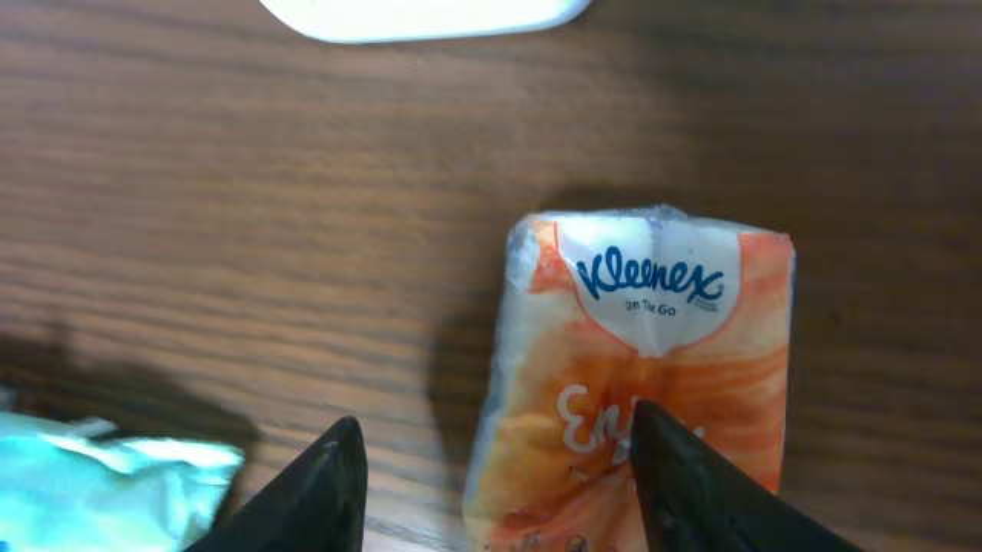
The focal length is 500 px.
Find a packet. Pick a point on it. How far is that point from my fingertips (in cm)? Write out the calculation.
Where the fingertips would meet: pixel (485, 456), depth ≈ 9.5 cm
Packet: pixel (646, 305), depth ≈ 9.0 cm
Forward = object depth - fingertip depth = 9.0 - 9.5 = -0.5 cm
Right of the fingertips ≈ 2.9 cm
Down from the fingertips ≈ -2.9 cm
Straight-line distance = √(forward² + right² + down²) = √((-0.5)² + 2.9² + (-2.9)²) = 4.1 cm
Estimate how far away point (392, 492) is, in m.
0.119
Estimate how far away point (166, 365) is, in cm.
13.5
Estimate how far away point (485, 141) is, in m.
0.130
